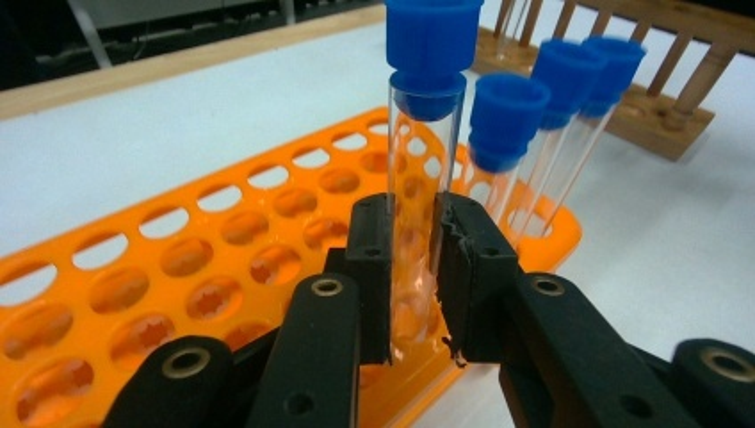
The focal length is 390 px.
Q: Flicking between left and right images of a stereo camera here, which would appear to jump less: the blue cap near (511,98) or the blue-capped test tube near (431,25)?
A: The blue cap.
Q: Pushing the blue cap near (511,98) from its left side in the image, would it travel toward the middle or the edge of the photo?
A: The edge.
